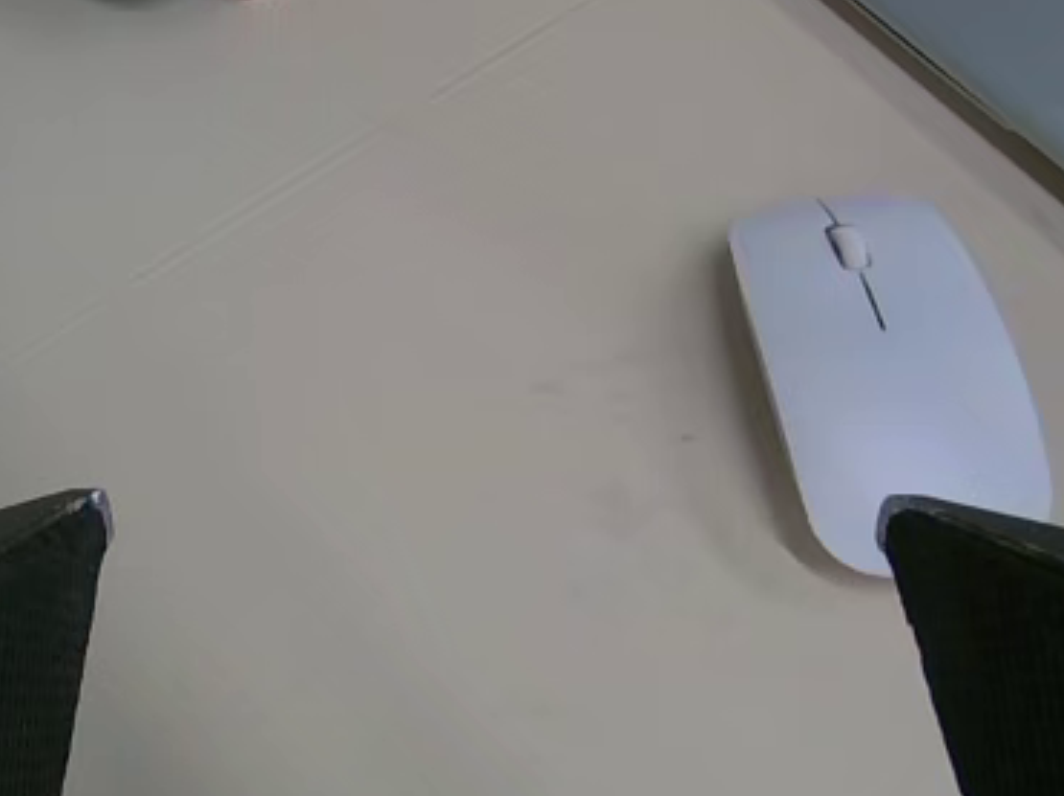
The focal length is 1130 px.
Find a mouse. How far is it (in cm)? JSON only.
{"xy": [895, 383], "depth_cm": 26.1}
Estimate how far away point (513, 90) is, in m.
0.36
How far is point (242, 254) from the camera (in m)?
0.35
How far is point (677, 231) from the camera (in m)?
0.32
